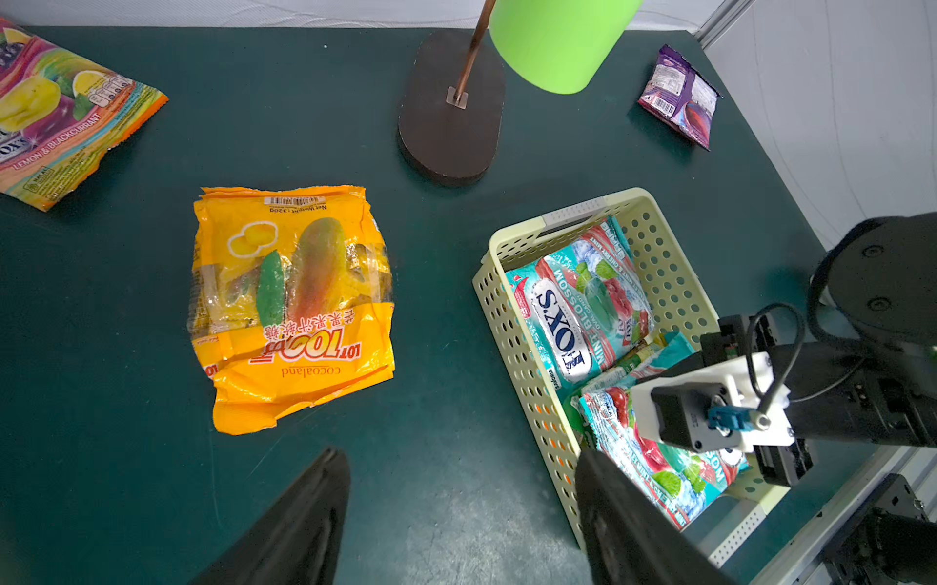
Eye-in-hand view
Measured along the approach axis, the fingertips are short of the orange bag near (294, 304) by 16.0 centimetres.
The sideways correction needed to align the end effector with the orange bag near (294, 304) is 13.2 centimetres to the left.
